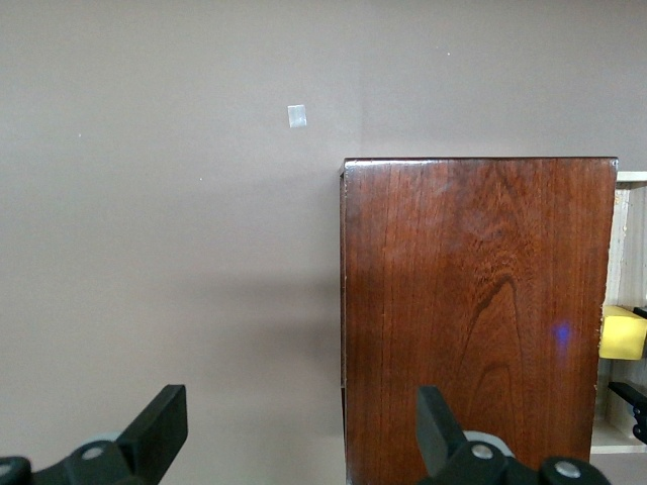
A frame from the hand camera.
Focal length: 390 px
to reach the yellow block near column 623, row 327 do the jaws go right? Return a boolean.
True

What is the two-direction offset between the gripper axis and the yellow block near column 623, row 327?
0.337 metres to the right; 0.050 metres down.

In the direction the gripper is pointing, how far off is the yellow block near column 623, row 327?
0.261 metres.

